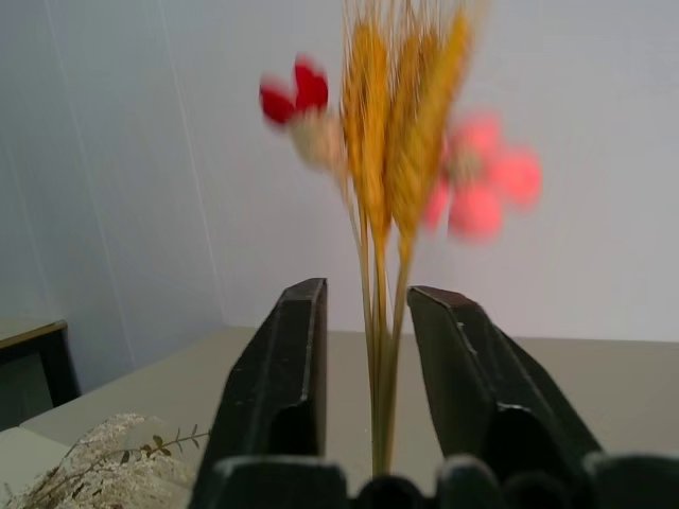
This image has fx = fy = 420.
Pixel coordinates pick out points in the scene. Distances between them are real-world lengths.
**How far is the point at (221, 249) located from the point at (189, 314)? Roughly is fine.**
18 cm.

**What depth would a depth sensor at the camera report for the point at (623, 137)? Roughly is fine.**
47 cm.

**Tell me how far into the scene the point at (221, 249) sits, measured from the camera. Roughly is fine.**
82 cm.

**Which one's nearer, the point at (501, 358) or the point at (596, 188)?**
The point at (501, 358).

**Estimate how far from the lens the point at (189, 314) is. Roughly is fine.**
89 cm.

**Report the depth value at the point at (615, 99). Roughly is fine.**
47 cm.

